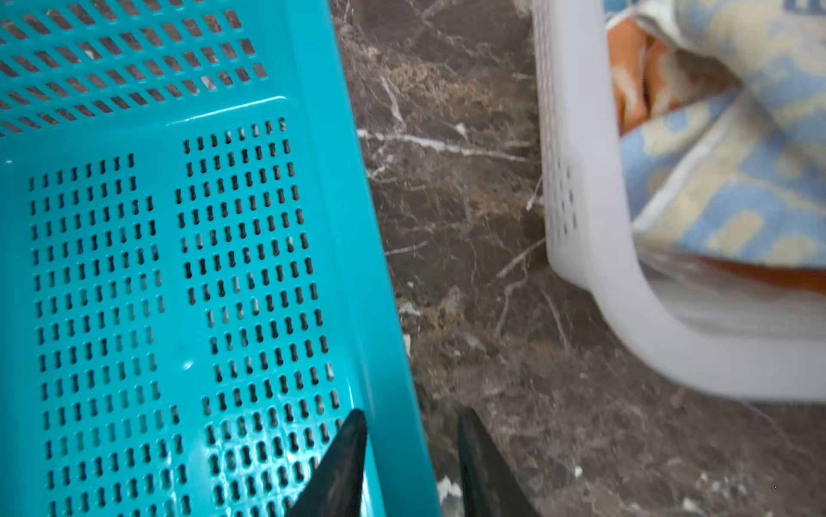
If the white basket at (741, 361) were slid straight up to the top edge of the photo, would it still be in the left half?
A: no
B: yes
A
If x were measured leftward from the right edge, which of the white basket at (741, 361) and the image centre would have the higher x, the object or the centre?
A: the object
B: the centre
B
